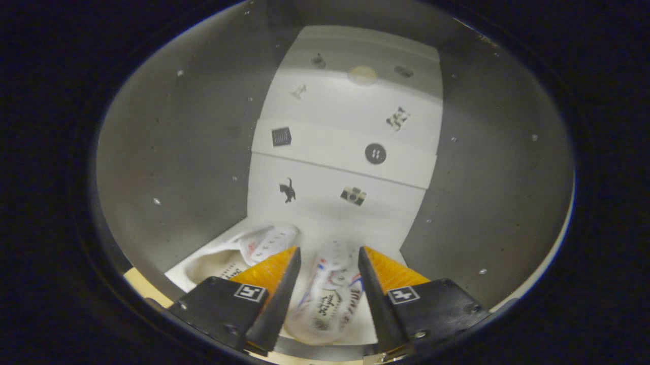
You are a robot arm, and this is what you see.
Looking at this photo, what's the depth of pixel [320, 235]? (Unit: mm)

approx. 322 mm

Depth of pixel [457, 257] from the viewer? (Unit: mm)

approx. 142 mm

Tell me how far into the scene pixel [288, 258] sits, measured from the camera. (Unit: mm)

approx. 123 mm

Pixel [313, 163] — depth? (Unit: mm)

approx. 290 mm

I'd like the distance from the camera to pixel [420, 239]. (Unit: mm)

approx. 252 mm

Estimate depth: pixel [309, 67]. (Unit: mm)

approx. 246 mm

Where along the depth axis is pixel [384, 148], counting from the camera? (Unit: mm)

approx. 272 mm

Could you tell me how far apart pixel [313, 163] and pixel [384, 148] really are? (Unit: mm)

approx. 128 mm

